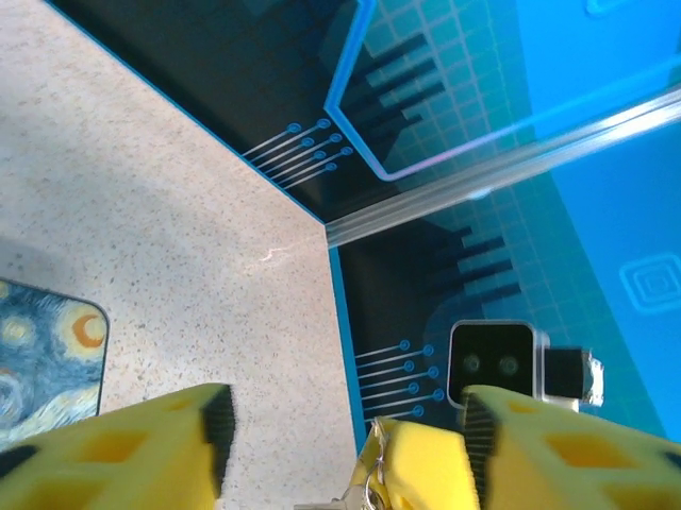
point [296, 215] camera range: 0.715 meters
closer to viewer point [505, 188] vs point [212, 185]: point [212, 185]
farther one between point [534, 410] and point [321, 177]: point [321, 177]
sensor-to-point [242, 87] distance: 0.531 meters
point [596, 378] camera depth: 0.193 meters
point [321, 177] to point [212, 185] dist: 0.239 meters
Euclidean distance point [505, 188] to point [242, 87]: 0.479 meters
